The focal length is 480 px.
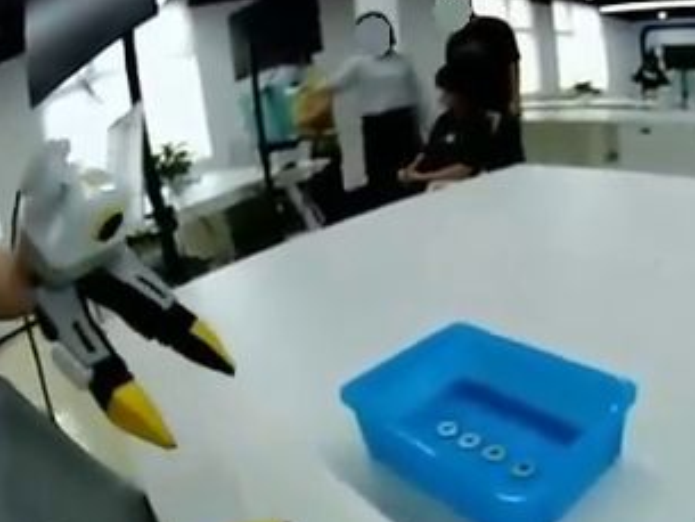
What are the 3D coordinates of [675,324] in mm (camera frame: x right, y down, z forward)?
(306, 58, 375)

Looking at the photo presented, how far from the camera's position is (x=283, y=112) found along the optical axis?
1989 mm

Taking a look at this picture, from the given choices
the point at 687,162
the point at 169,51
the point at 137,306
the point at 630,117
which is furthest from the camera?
the point at 169,51

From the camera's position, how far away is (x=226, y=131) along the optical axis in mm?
4457

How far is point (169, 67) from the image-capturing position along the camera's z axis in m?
4.042

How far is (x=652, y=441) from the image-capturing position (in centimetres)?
25.6

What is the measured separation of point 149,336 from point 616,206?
77.9 centimetres

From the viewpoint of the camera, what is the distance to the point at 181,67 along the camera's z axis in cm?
410.1

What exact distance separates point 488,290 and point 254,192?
6.073 ft

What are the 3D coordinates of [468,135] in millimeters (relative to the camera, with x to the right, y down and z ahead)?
(552, -605, 2201)

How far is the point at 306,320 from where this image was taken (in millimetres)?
591

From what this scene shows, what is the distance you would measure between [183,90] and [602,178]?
13.396 feet

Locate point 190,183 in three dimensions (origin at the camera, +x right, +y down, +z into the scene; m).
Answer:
(-1.083, -0.517, 3.115)

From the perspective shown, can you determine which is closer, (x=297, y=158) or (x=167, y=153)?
(x=297, y=158)

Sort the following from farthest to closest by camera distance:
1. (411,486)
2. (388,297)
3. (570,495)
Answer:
(388,297) > (411,486) > (570,495)

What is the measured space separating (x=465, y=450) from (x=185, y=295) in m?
0.636

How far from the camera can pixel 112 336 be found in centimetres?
72.0

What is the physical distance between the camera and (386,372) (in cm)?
34.3

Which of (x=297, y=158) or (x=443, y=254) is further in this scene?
(x=297, y=158)

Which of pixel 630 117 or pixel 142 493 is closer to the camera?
pixel 142 493

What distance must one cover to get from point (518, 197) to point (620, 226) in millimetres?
311

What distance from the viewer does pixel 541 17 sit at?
5.023m

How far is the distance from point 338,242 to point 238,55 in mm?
1548
